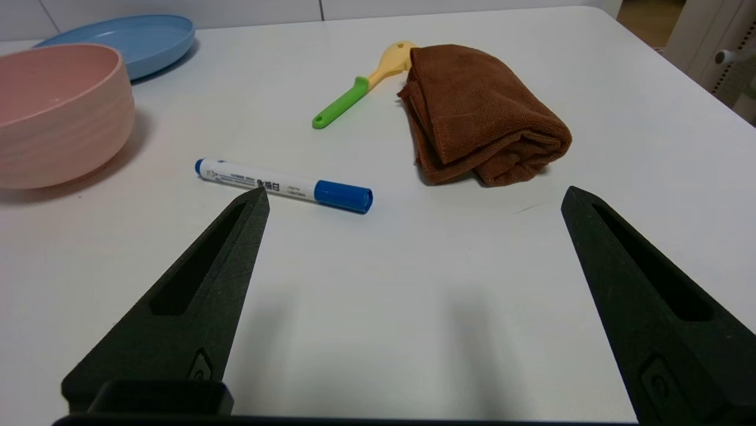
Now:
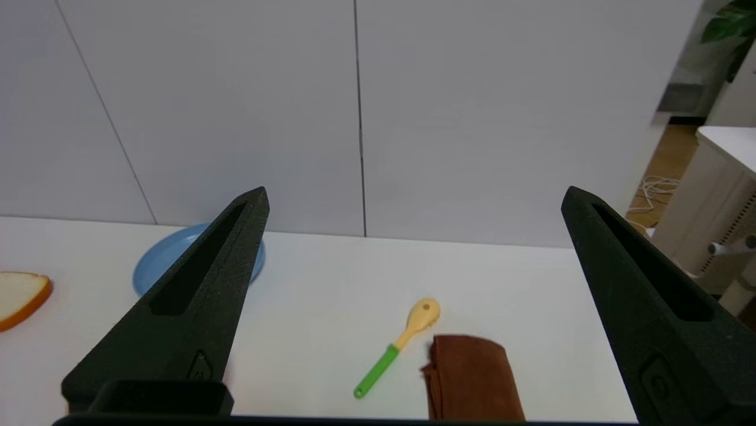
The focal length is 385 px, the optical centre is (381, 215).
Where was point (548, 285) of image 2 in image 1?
[548, 28]
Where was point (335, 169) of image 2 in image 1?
out of view
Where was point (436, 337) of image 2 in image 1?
[414, 51]
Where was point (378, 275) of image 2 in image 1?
[340, 44]
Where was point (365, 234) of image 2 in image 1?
[321, 18]
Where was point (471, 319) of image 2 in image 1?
hidden
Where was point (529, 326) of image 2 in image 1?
[529, 57]
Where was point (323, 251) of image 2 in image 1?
[272, 37]
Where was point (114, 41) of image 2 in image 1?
out of view
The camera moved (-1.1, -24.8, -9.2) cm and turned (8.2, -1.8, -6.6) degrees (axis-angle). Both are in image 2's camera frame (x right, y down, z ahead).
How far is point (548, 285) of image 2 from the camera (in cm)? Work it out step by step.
Match in image 1: (548, 28)
Lens distortion: small
With the camera's turn undone = (548, 28) rotated by (-8.2, 1.8, 6.6) degrees = (570, 110)
Disparity in y = 110 − 285 = -175 px
Pixels from centre = 110 − 215 = -105 px
Depth = (focal length × move down − pixels from centre × move ahead) ÷ disparity = (385 × (-24.8) − (-105) × (-9.2)) ÷ (-175) = (-9548 − 966) ÷ (-175) = -10514 ÷ (-175) = 60.1 cm
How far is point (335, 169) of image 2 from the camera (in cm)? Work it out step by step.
Match in image 1: out of view, so can't triangulate
Depth by eye ≈ 60.1 cm
